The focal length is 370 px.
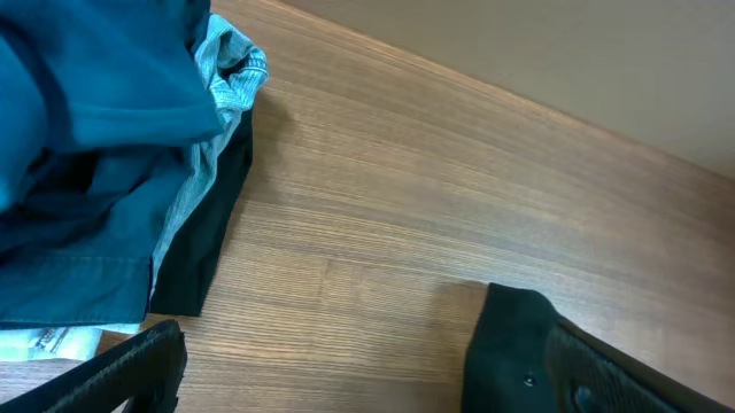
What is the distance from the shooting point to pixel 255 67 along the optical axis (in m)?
0.30

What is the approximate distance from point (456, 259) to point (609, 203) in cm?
28.2

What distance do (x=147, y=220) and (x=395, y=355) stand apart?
24.9 cm

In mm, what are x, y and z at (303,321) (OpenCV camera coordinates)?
(-59, 105, 341)

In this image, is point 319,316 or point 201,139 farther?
point 319,316

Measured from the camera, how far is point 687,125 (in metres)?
0.54

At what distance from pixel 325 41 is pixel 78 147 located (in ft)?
0.98

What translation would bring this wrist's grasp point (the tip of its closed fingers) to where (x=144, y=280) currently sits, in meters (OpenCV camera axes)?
(-0.143, 0.013, 0.143)

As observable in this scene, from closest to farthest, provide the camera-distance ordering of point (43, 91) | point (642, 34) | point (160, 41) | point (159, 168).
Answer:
point (43, 91), point (160, 41), point (159, 168), point (642, 34)

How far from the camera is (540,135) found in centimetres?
51.9

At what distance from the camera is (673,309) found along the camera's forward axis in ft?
1.71

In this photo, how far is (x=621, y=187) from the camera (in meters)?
0.55

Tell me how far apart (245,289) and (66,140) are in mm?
178

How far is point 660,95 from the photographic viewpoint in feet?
1.58

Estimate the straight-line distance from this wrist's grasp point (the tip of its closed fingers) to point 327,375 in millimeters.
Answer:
270

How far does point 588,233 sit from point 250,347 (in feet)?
1.47

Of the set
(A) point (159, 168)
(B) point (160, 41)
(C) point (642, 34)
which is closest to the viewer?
(B) point (160, 41)

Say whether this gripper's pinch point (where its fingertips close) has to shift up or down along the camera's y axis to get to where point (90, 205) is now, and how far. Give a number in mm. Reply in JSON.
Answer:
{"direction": "up", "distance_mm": 35}

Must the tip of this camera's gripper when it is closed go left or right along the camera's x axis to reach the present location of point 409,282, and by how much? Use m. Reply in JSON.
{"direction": "right", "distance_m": 0.044}

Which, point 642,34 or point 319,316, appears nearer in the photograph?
point 319,316

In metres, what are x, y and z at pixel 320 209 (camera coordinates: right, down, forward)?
(-0.048, 0.002, 0.376)

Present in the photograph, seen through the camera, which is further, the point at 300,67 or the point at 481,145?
the point at 481,145

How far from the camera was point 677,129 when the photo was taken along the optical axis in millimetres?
547

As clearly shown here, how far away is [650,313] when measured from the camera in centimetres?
50.4

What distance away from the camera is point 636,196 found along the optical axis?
1.836 feet

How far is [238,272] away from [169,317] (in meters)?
0.06

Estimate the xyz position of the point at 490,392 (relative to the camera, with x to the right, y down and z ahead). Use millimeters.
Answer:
(122, 185, 369)
